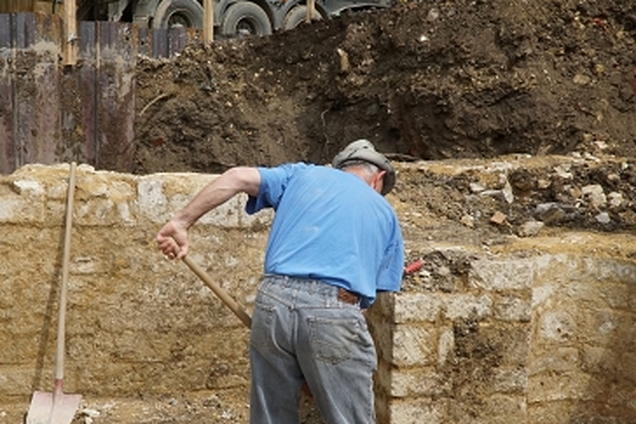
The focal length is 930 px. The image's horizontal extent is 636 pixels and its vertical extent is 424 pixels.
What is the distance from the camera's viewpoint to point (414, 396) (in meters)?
4.61

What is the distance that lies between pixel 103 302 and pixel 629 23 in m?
6.93

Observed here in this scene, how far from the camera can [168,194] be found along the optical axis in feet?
18.3

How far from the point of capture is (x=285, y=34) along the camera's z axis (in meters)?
12.0

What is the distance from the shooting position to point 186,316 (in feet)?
18.8

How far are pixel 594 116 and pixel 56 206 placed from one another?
5817 millimetres

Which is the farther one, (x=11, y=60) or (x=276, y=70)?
(x=276, y=70)

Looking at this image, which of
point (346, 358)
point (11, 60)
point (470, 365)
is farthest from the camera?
point (11, 60)

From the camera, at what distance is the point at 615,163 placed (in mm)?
7771

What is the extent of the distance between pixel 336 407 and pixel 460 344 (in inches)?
47.4

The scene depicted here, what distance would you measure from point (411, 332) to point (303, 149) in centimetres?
682

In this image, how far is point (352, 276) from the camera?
12.1ft

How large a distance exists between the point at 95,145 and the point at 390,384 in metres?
6.91

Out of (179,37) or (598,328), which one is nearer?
(598,328)

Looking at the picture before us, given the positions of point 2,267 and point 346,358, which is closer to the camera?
point 346,358

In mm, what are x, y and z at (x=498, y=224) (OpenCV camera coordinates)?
(1182, 82, 6245)

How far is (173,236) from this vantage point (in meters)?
3.82

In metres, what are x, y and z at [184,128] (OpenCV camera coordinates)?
(-1.63, -1.02, 11.21)

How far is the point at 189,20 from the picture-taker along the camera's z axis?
14272 millimetres

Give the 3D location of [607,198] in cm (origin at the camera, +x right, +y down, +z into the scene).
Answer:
(211, -10, 703)

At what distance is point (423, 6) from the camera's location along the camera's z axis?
413 inches

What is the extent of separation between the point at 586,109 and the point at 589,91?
27cm

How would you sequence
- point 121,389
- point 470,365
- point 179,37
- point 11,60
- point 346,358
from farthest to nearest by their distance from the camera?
point 179,37, point 11,60, point 121,389, point 470,365, point 346,358
